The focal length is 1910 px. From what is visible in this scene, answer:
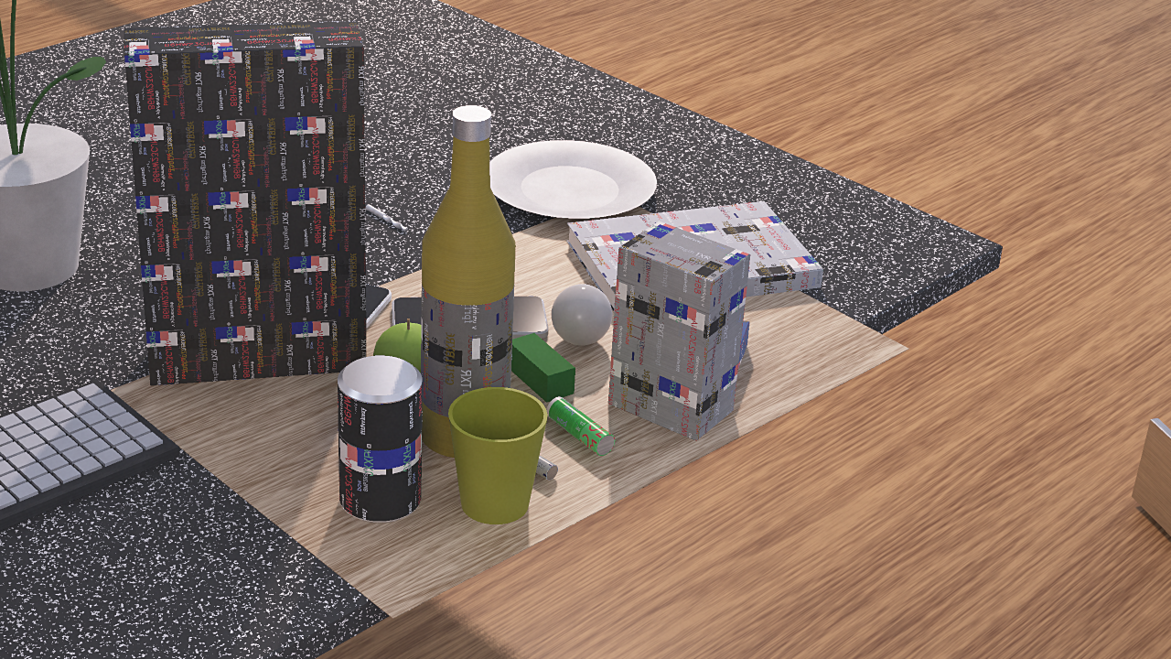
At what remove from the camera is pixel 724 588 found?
2442 millimetres

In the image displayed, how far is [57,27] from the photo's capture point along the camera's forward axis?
3.877 meters

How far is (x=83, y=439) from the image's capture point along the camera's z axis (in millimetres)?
1582

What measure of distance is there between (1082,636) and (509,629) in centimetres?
71.8

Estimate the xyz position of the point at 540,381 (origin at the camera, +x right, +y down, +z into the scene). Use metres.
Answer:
(-0.040, 0.046, 1.694)

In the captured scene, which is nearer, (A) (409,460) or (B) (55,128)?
(A) (409,460)

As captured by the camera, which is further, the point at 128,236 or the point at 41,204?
the point at 128,236

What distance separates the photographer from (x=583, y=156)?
6.893ft

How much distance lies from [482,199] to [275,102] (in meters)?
0.199

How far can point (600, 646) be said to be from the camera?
2334 mm

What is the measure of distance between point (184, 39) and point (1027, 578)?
141.6 centimetres

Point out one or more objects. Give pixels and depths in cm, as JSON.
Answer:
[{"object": "ball", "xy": [581, 315], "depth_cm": 174.4}, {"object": "box", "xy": [249, 198], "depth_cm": 161.1}]

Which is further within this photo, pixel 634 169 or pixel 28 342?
pixel 634 169

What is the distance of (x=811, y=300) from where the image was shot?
1875mm

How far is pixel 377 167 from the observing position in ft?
6.813

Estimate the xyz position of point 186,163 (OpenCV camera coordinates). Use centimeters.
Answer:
(-33.0, -13.7, 158.2)

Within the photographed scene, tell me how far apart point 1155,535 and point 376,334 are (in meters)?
1.289

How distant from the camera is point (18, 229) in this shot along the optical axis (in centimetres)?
176.7
